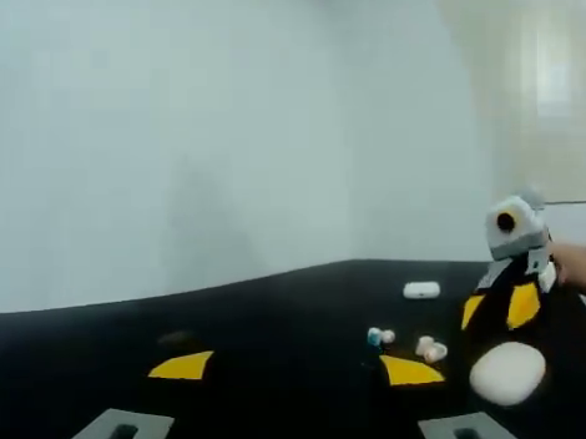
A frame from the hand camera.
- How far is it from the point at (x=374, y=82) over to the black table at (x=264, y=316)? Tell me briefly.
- Close to 76.5 centimeters.
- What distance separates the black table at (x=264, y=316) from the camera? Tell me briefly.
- Somewhere near 34.5 centimeters.
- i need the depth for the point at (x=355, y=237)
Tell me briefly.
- 86.2 centimeters.
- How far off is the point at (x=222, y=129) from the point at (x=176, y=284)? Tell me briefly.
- Around 37.3 centimeters.
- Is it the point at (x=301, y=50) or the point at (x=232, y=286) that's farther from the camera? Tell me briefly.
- Probably the point at (x=301, y=50).
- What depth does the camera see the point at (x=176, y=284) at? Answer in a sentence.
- The depth is 52.3 centimeters.
